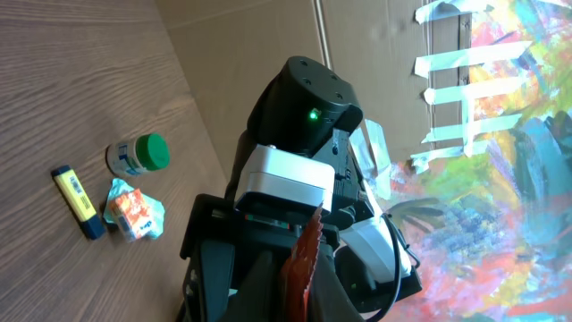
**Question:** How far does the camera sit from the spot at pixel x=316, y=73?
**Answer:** about 21.9 centimetres

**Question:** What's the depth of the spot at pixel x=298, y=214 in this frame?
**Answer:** about 15.5 centimetres

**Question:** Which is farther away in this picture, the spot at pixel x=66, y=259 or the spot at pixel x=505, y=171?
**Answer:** the spot at pixel x=505, y=171

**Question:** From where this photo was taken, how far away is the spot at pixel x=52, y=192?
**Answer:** about 39.2 centimetres

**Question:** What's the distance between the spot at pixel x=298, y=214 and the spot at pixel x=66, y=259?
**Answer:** about 40.0 centimetres

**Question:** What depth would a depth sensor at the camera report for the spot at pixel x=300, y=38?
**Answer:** about 83.7 centimetres

